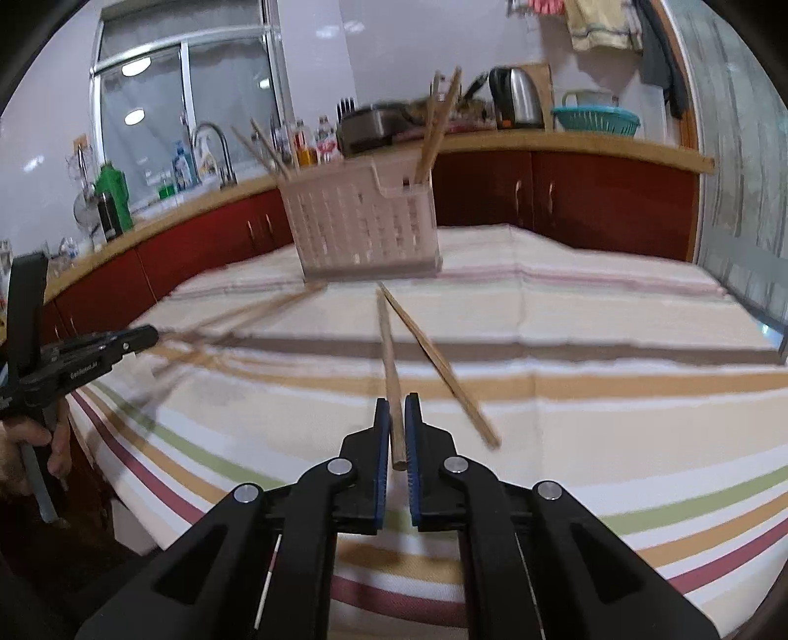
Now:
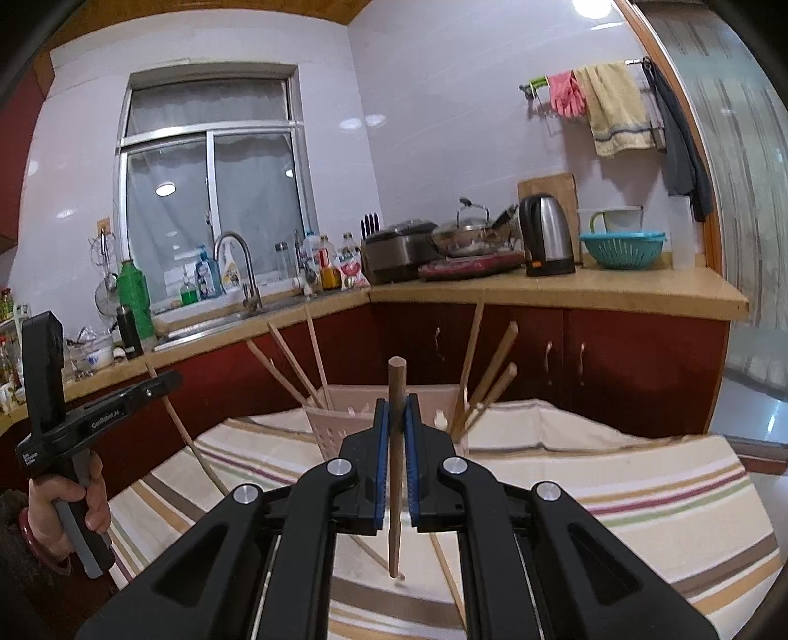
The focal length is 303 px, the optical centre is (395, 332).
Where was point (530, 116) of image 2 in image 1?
[509, 14]
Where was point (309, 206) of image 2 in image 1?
[285, 101]
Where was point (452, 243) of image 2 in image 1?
[425, 113]
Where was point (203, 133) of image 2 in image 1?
[177, 45]
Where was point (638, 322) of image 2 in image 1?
[604, 163]
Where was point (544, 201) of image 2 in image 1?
[515, 72]
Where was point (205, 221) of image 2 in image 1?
[181, 122]
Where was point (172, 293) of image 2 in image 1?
[149, 192]
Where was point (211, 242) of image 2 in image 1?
[187, 140]
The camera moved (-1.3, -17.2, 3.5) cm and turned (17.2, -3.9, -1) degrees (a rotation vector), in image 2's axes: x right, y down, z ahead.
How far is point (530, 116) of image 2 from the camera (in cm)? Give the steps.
Match in image 1: (509, 14)
Lens distortion: too large to triangulate
Estimated depth: about 90.2 cm
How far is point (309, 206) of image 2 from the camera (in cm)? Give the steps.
Match in image 1: (285, 101)
Lens distortion: too large to triangulate
Estimated depth: about 156.4 cm
